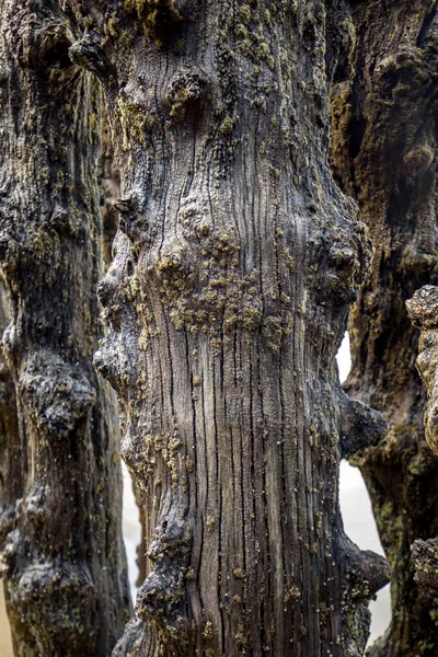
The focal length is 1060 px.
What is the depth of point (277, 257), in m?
1.527
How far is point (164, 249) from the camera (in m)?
1.521
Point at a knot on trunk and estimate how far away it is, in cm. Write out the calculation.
Location: (168, 579)
Opposite edges: (164, 633), (171, 519)
Size in pixels = √((171 − 164)² + (633 − 519)²) = 114 px
True size ≈ 16.0 cm
Depth = focal length × true size ÷ size in pixels = 1060 × 16.0 ÷ 114 = 148.8 cm
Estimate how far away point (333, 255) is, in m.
1.538
